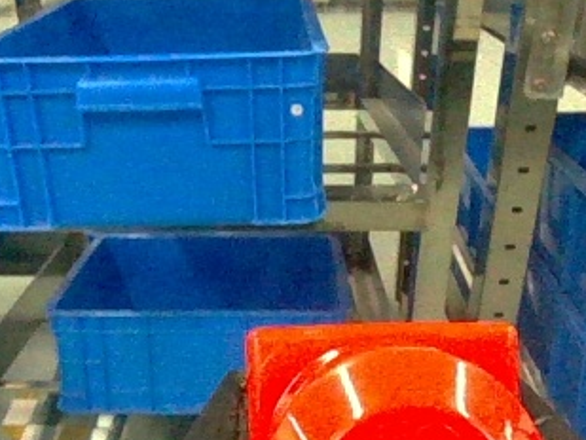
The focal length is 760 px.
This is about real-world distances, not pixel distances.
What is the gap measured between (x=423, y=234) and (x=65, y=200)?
378mm

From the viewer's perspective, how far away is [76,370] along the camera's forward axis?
1094 mm

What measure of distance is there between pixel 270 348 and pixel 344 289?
105.3cm

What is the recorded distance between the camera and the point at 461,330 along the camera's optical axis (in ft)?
0.28

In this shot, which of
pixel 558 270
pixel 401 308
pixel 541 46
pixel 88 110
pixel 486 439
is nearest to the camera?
pixel 486 439

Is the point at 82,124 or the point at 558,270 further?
the point at 558,270

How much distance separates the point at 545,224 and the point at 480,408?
0.99m

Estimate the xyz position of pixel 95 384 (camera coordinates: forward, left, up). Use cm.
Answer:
(110.5, 28.5, -23.7)

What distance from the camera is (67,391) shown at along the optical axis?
43.80 inches

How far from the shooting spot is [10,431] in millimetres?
1253

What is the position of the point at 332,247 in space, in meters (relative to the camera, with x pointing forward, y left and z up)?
(1.292, -0.066, -0.047)

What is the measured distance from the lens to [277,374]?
0.08 m

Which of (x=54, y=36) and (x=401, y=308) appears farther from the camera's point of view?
(x=401, y=308)

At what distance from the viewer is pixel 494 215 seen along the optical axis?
868mm

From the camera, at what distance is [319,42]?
695mm

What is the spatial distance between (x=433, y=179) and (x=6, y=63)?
431 mm

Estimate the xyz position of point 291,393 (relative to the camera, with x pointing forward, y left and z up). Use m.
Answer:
(0.080, 0.000, -0.018)

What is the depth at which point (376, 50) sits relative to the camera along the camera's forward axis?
1415mm

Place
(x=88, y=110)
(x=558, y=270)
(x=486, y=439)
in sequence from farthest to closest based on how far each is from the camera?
(x=558, y=270)
(x=88, y=110)
(x=486, y=439)

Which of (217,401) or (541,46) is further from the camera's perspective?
(541,46)

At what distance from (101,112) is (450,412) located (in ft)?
2.07

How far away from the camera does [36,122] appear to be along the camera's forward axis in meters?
0.67
